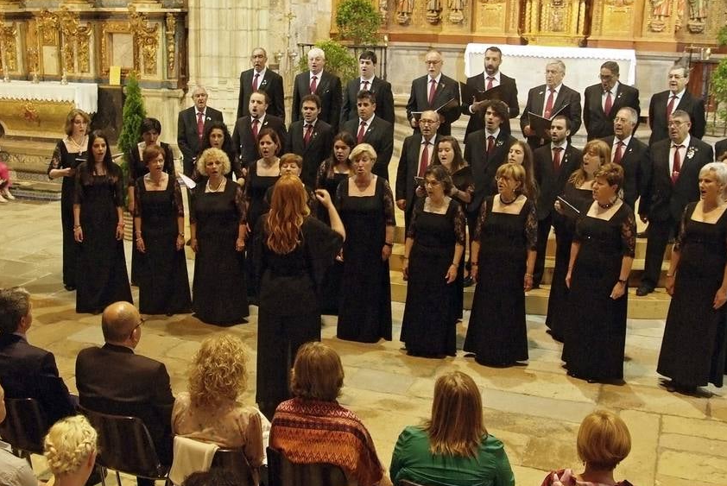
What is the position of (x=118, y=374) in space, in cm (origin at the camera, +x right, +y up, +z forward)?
(-107, -57, 396)

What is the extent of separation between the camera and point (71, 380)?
601cm

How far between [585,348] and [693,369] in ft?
2.28

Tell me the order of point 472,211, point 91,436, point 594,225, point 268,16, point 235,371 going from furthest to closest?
point 268,16 > point 472,211 > point 594,225 > point 235,371 > point 91,436

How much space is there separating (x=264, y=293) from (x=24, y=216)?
682cm

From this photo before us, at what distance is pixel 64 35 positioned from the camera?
521 inches

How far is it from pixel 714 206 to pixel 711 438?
1.42m

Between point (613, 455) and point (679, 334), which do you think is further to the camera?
point (679, 334)

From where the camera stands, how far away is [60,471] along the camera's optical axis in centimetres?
284

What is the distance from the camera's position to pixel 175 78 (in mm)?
12525

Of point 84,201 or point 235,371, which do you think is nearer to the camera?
point 235,371

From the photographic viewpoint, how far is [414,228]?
253 inches

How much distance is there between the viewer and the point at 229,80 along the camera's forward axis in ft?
39.7

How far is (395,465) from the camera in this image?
11.5ft

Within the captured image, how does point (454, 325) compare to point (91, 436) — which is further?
point (454, 325)

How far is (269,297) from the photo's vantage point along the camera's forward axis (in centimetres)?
533

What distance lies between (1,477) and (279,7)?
10.9m

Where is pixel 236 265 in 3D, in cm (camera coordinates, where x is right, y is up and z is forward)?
(-99, -18, 712)

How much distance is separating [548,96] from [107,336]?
565 cm

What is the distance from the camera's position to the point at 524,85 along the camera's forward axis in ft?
42.5

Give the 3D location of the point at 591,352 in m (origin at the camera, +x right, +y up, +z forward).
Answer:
(1.54, -0.74, 6.22)

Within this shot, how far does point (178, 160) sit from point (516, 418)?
8.76 m

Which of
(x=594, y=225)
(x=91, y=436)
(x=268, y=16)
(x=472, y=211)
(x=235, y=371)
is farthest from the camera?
(x=268, y=16)
